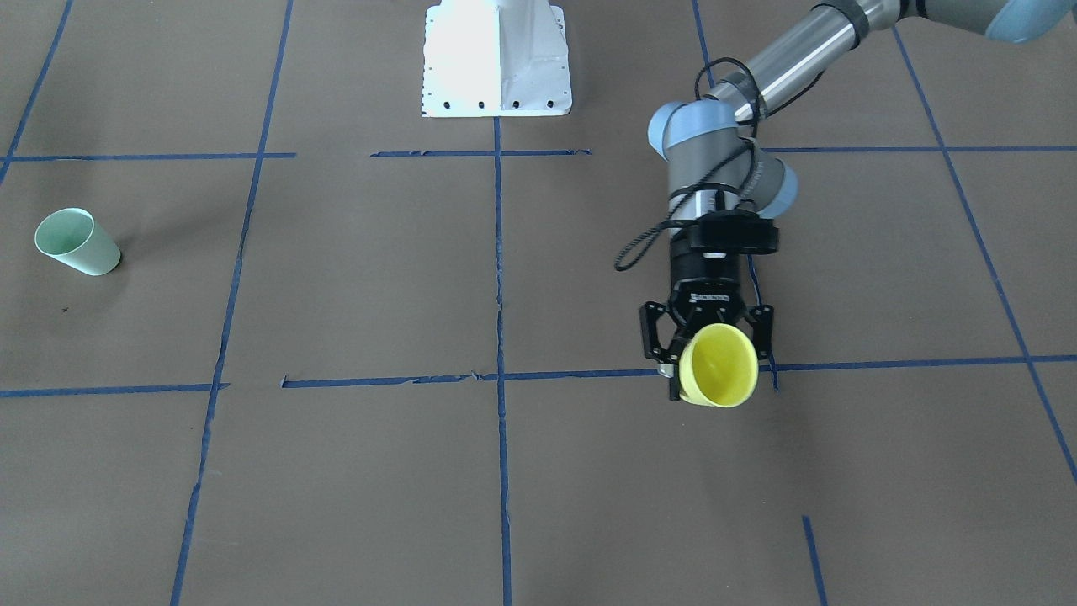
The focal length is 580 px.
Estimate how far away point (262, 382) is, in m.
0.816
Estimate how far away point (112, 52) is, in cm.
105.8
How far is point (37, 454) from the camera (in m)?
0.767
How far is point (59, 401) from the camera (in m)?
0.795
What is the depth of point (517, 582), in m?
0.727
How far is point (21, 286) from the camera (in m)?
0.855
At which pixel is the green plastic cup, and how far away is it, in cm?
(73, 236), 84.3 cm
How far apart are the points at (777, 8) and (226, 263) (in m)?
1.141
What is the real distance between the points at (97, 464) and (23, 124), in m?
0.619
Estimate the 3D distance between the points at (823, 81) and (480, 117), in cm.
65.4
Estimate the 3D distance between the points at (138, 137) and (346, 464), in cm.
67.7
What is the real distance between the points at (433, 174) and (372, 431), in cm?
43.5
